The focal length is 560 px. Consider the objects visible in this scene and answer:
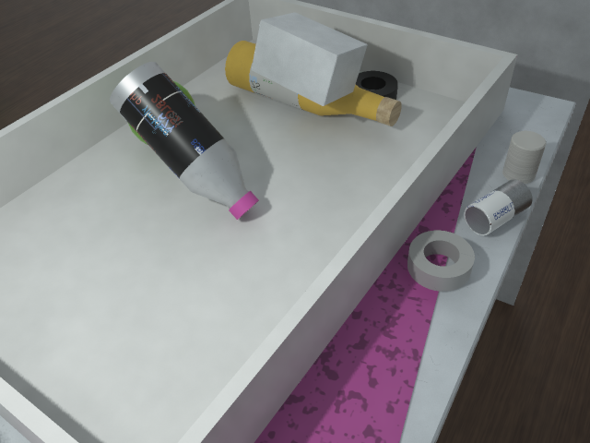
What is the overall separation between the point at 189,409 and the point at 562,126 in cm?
53.3

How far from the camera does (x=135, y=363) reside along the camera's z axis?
0.462m

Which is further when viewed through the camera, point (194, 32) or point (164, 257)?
point (194, 32)

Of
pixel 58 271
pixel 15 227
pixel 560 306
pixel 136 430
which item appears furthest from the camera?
pixel 560 306

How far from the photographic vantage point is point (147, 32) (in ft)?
7.899

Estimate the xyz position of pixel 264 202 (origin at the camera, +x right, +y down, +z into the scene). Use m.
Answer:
(-0.033, -0.020, 0.594)

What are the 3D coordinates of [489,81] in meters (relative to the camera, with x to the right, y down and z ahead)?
(0.210, -0.151, 0.608)

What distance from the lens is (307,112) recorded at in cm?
71.1

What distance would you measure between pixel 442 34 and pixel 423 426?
2.473 ft

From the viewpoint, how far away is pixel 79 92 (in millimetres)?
637

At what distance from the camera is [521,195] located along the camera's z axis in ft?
1.793

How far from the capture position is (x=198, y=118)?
54.7 cm

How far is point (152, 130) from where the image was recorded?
0.538 metres

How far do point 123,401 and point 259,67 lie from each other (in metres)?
0.375

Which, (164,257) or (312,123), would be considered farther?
(312,123)

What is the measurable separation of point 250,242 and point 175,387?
16.3 centimetres

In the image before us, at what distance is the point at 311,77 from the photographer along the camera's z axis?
59.3cm
